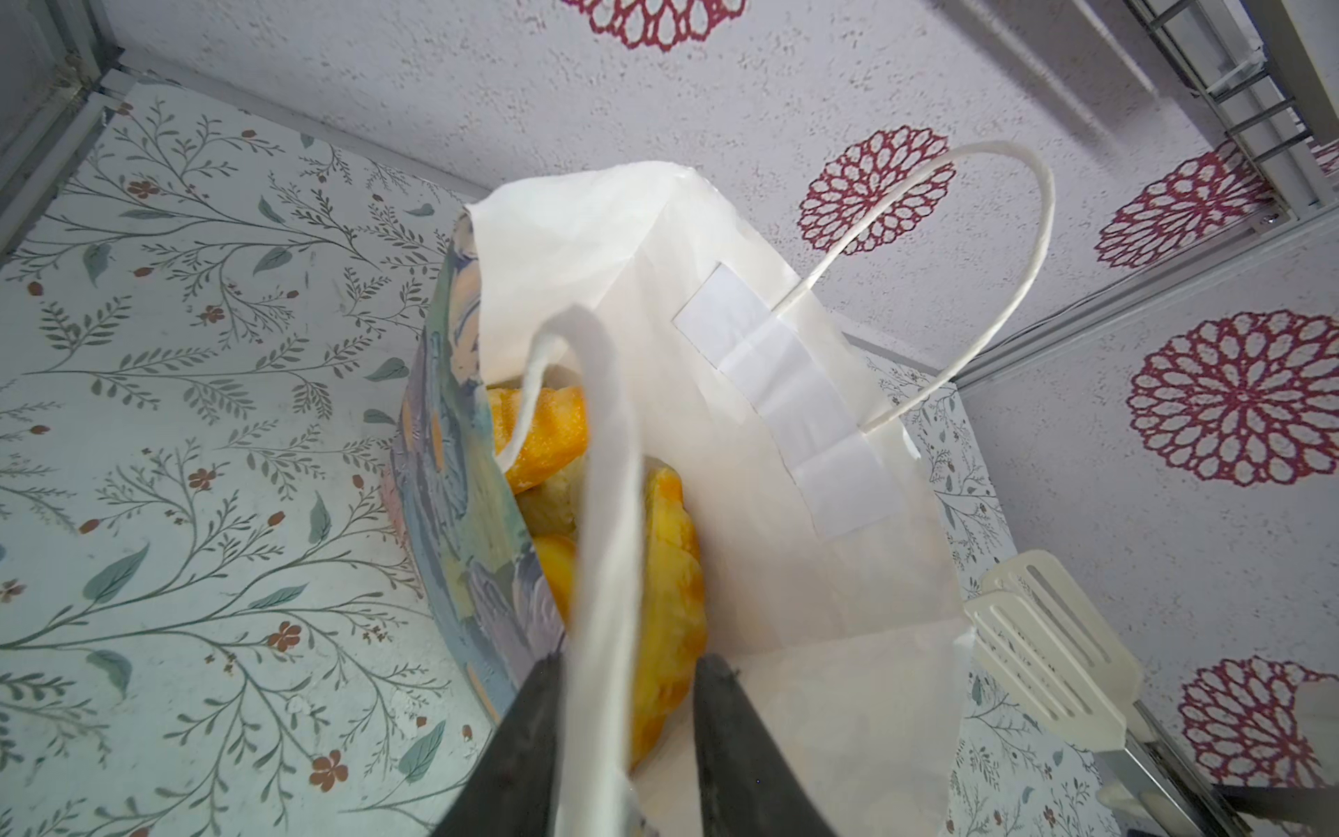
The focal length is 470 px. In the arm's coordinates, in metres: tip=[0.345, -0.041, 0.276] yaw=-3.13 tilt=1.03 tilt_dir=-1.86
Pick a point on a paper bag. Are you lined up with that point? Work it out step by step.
Paper bag: at (761, 434)
Where the gripper would land if lowered straight down: (440, 686)
Offset right in the image ≈ 0.112 m
Offset up in the image ≈ 0.107 m
Image right, in the arm's axes = (cos(yaw), sin(yaw)) = (cos(-3.13), sin(-3.13)) = (-1.000, -0.012)
Image up, in the arm's axes = (-sin(yaw), cos(yaw)) = (0.012, -1.000)
Move = offset right * image right + offset up * image up = 0.112 * (-1.000, -0.012) + 0.107 * (0.012, -1.000) = (-0.111, -0.108) m
Goal = tip + move = (0.345, -0.041) + (-0.111, -0.108) = (0.234, -0.149) m
Distance to move = sqrt((-0.111)^2 + (-0.108)^2) = 0.155 m
Lined up (within 0.02 m)? 0.155 >= 0.02, so no
